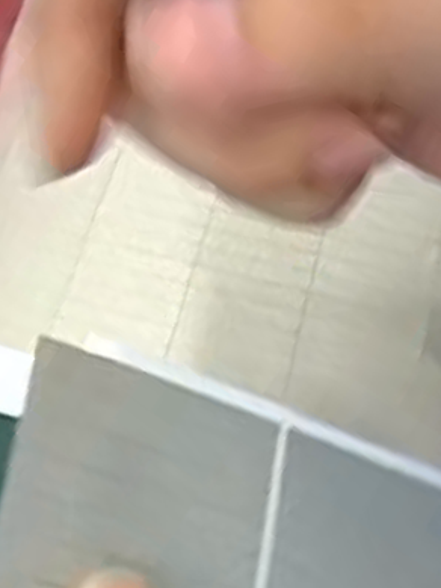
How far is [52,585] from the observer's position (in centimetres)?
13.8

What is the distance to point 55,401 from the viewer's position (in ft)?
0.47

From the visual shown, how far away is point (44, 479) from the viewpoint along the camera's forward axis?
5.49 inches

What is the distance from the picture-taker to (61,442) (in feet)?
0.47

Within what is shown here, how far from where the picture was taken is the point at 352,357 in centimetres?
34.7
